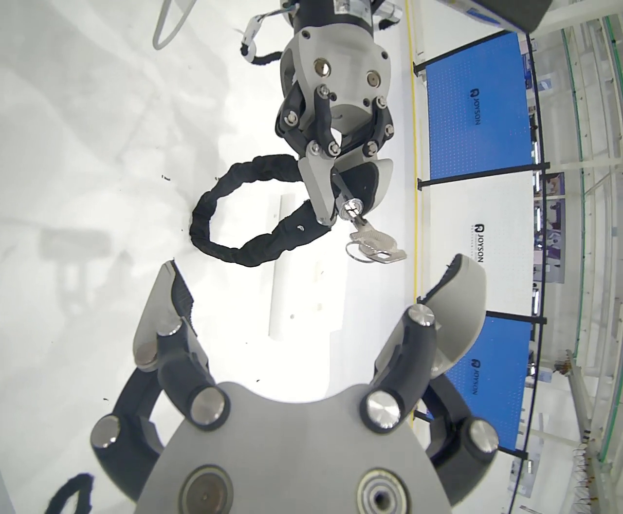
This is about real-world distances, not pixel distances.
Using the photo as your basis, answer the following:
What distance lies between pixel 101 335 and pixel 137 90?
1.092ft

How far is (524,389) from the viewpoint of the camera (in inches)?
86.07

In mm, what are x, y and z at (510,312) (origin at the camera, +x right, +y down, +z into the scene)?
(2335, 724, 2431)

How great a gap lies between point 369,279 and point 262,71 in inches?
70.53

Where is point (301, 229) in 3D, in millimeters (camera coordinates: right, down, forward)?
(-1, -15, 202)

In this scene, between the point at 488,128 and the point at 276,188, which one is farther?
the point at 488,128

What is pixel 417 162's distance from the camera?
2992 mm

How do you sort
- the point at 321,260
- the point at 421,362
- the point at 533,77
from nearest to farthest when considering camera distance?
the point at 421,362 < the point at 321,260 < the point at 533,77

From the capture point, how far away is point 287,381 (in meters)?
0.520

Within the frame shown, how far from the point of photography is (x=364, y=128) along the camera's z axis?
170mm

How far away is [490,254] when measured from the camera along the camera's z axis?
8.706ft

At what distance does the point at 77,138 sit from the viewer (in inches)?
10.38

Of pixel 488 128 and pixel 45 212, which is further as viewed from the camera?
pixel 488 128

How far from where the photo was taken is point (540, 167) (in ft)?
7.829

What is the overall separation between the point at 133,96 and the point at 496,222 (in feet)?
11.391

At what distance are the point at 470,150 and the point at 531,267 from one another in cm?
156.8

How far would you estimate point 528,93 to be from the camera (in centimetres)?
238.1

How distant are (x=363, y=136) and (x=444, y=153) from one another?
357.9 centimetres

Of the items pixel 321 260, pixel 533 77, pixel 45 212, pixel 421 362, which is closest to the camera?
pixel 421 362

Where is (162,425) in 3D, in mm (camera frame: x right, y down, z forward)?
(-212, 270, 336)

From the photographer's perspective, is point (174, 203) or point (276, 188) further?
point (276, 188)

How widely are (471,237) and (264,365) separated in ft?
10.554

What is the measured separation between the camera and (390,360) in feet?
0.243
